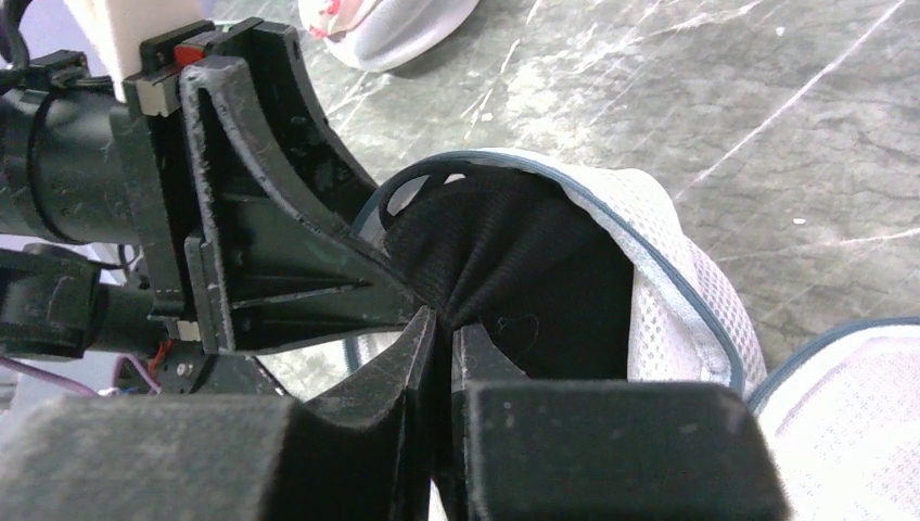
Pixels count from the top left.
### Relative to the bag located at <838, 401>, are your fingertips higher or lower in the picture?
In the picture, the fingertips appear higher than the bag located at <838, 401>.

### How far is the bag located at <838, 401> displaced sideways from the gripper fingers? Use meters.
Best guess: 0.148 m to the right.

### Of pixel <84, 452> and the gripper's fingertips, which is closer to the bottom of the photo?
Pixel <84, 452> is nearer the bottom of the photo than the gripper's fingertips.

